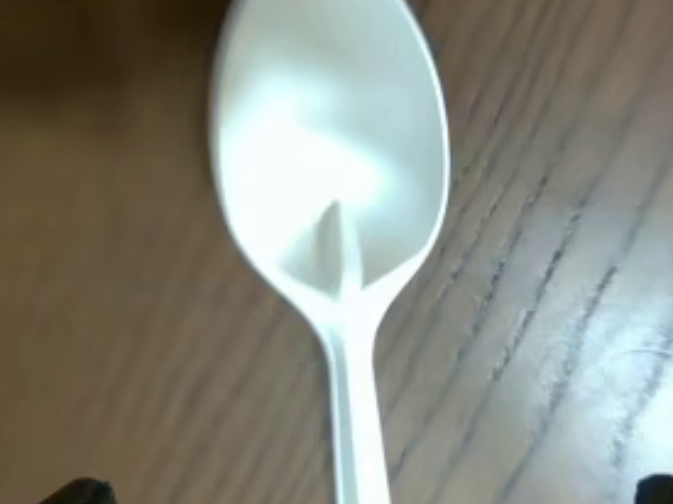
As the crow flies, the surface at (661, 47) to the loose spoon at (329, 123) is 57 millimeters.
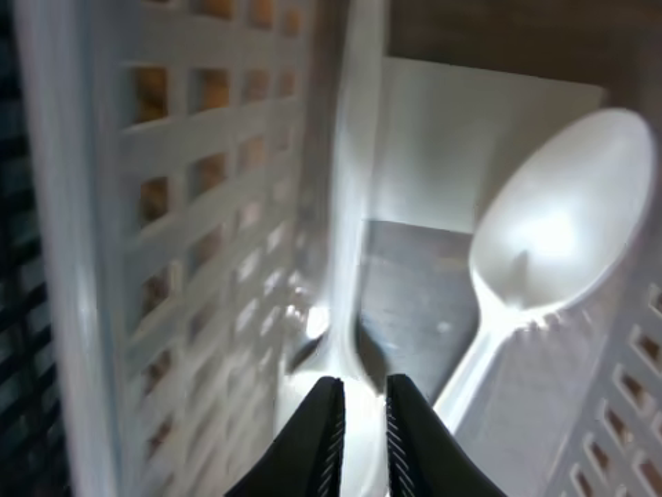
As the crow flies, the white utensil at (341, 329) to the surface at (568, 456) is 97 millimeters.
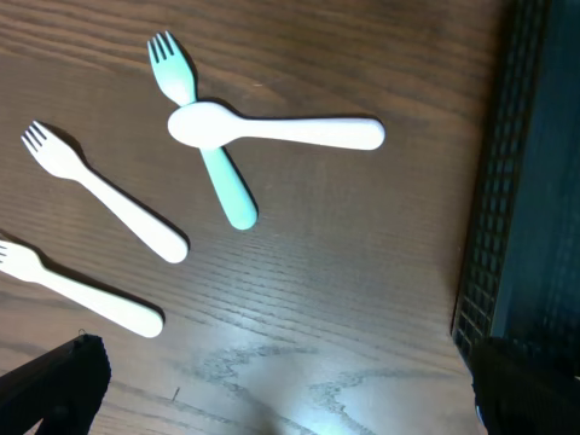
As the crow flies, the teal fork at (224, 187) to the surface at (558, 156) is 243 millimeters.
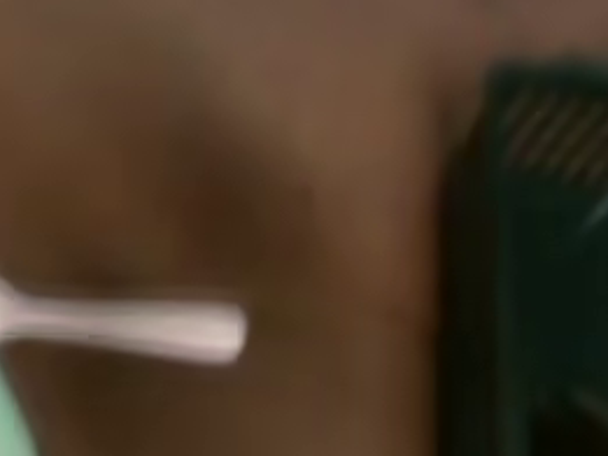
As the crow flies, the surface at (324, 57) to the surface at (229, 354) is 184 millimeters.
